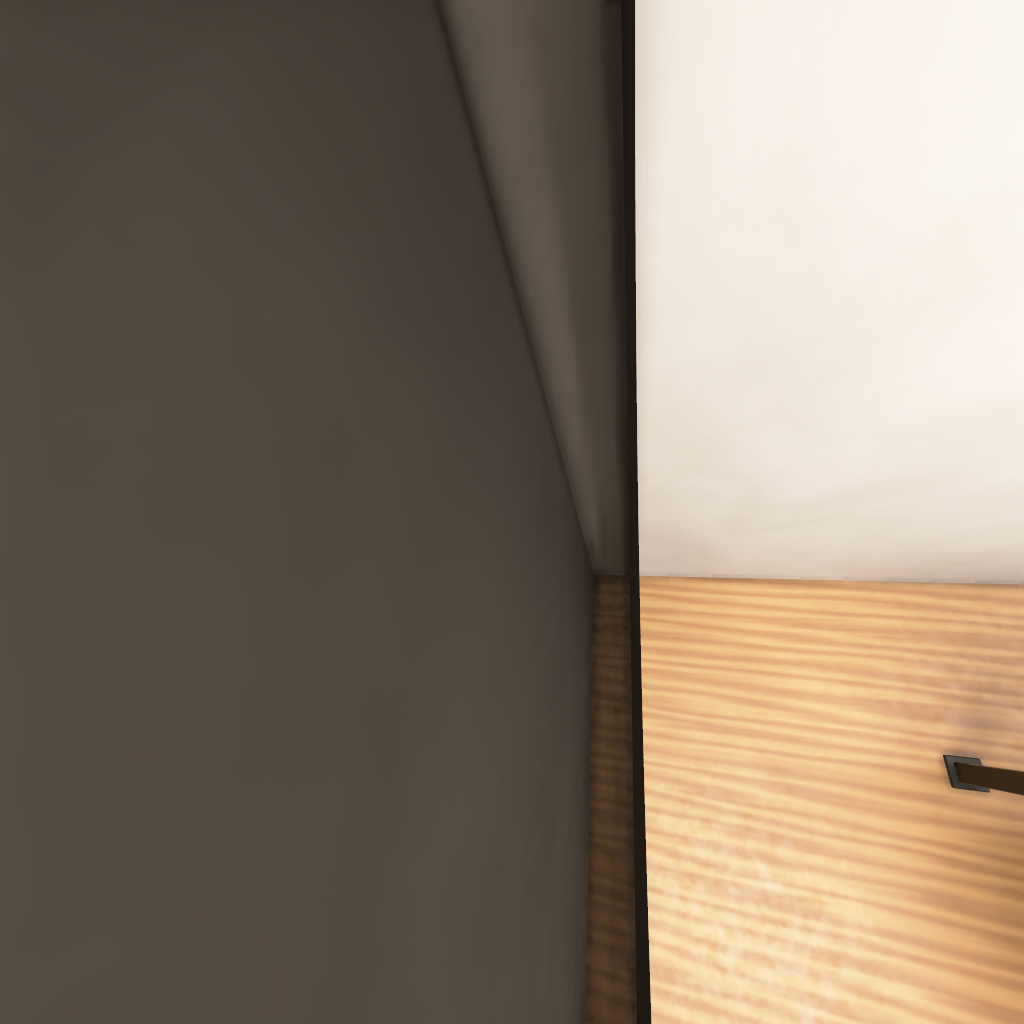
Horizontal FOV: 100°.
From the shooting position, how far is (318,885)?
210 mm

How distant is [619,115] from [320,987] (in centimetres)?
69.0

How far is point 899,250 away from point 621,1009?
196.5 cm

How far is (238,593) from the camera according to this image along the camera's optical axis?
17.0cm

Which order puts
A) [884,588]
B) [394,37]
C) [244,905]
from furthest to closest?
1. [884,588]
2. [394,37]
3. [244,905]

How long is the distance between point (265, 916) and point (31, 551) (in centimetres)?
17.5

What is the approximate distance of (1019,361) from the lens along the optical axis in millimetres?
642

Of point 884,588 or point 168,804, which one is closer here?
point 168,804

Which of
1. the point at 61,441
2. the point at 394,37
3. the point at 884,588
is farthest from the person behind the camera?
the point at 884,588

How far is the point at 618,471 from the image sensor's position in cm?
104.5

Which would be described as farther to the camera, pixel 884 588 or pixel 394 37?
pixel 884 588

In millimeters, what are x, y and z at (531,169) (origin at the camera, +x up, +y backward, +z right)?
(378, -473, 22)

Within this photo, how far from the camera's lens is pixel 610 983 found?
1.31 metres

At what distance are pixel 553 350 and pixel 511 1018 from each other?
3.004 feet

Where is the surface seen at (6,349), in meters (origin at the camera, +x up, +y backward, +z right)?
(0.041, -0.107, -0.127)

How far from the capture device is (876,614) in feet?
5.05

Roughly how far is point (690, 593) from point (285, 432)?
1.77 meters

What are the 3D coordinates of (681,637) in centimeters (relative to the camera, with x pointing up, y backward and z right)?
(-48.8, -166.6, 65.9)

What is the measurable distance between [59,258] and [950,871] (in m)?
2.10

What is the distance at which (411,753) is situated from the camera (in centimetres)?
30.1

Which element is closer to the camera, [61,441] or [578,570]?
[61,441]

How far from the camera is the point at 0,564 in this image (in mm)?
106

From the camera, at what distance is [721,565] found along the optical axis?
158.9 cm
